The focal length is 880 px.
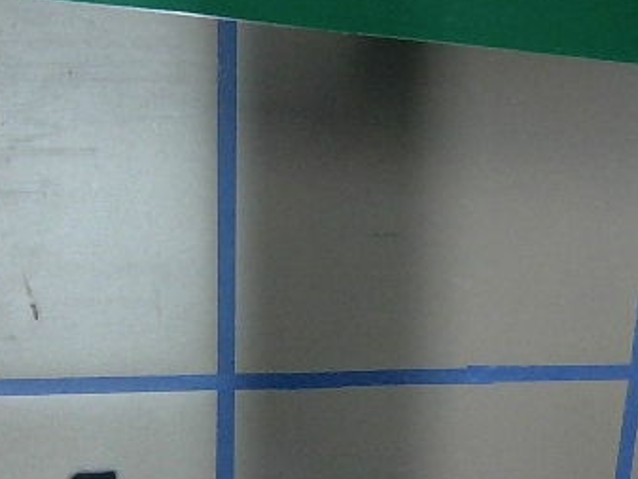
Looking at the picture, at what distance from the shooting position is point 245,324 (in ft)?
1.62

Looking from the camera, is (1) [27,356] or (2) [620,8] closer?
(2) [620,8]

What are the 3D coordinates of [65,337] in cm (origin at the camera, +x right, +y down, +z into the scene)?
(-13.9, 5.4, 48.5)

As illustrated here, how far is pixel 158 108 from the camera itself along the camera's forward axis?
1.472 feet

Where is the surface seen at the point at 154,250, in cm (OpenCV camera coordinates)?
(-8.9, 0.6, 47.4)

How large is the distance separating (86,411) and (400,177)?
220mm

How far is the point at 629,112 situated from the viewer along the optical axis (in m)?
0.47

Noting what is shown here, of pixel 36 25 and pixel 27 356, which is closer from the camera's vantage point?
pixel 36 25

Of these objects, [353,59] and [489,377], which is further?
[489,377]

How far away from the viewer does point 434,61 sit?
0.46 m

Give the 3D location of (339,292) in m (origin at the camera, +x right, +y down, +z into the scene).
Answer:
(0.012, 0.029, 0.493)

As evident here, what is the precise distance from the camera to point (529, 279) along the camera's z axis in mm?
501

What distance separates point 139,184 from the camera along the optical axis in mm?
461

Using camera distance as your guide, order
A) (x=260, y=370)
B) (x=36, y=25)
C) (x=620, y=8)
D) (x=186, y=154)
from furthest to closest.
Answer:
(x=260, y=370), (x=186, y=154), (x=36, y=25), (x=620, y=8)

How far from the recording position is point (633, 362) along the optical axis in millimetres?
525

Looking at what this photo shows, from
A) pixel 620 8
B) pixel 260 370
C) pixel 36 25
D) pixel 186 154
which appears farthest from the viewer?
pixel 260 370

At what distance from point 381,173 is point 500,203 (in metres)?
0.07

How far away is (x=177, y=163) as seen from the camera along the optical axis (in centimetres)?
45.9

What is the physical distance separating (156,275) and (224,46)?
0.13 metres

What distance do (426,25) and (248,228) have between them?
0.16 meters

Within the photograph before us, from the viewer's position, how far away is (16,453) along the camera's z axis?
1.658 feet

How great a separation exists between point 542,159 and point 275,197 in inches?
5.80

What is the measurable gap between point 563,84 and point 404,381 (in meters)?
0.19
